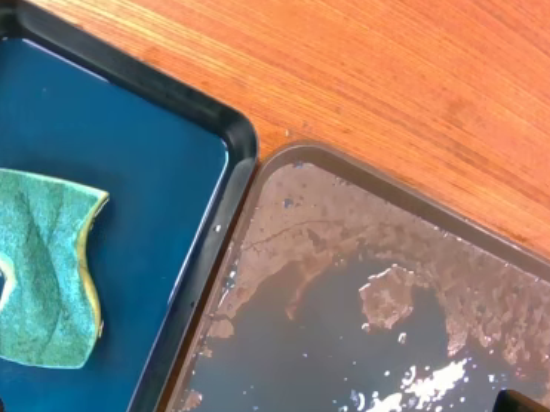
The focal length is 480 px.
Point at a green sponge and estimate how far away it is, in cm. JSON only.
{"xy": [39, 209], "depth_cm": 28.1}
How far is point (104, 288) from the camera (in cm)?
32.0
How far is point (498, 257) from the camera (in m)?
0.425
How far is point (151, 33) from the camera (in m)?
0.334
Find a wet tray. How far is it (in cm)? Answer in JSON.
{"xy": [43, 104], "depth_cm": 30.7}
